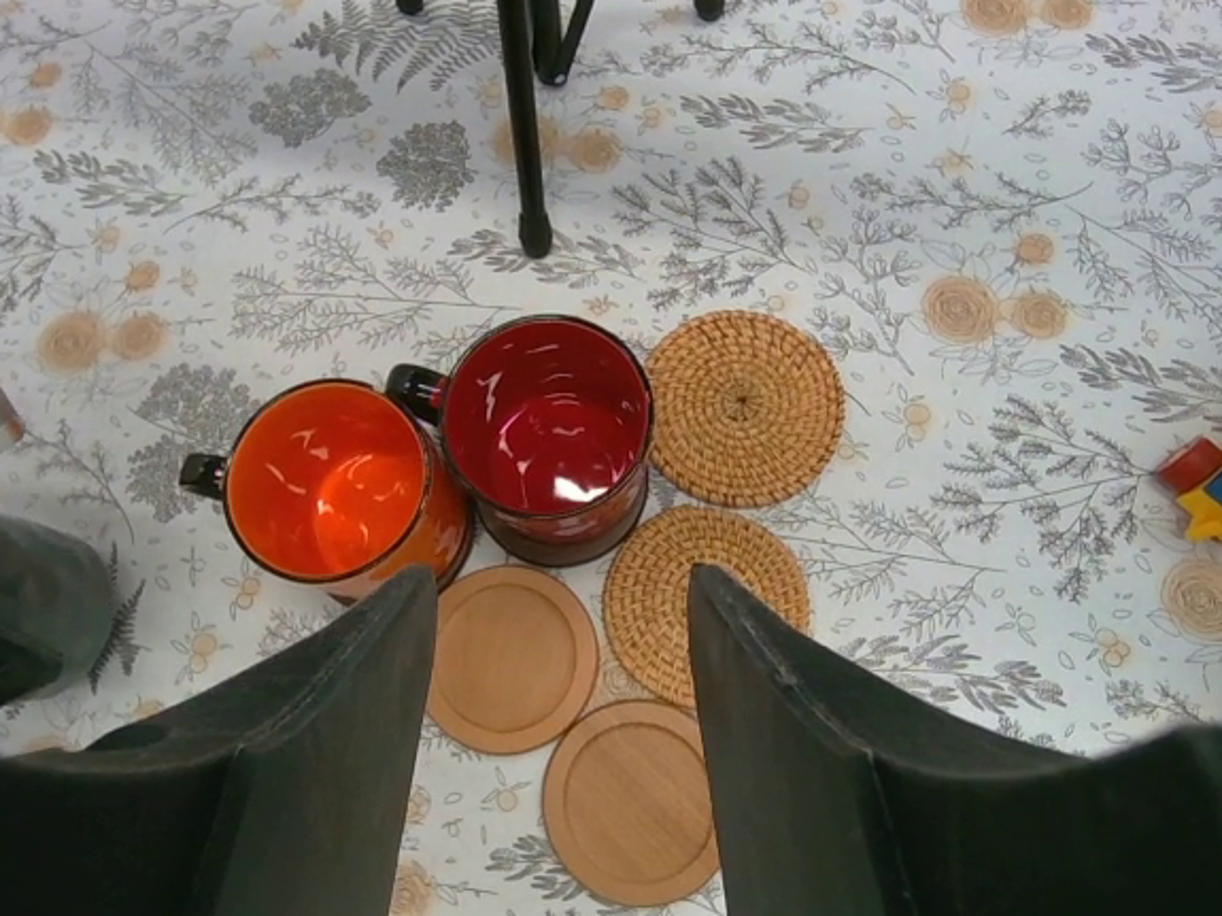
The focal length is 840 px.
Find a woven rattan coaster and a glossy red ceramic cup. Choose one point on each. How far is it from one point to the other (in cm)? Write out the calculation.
Woven rattan coaster: pixel (749, 394), depth ≈ 43.2 cm
Glossy red ceramic cup: pixel (540, 413), depth ≈ 42.0 cm
Difference in the image plane ≈ 10.8 cm
Depth difference = 43.2 − 42.0 = 1.2 cm
Distance = √(difference in the image plane² + depth difference²) = √(10.8² + 1.2²) = 10.9 cm
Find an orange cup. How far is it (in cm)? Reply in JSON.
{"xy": [338, 494], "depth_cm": 42.1}
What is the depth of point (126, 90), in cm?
52.4
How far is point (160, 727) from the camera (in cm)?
7.8
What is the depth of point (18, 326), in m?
0.48
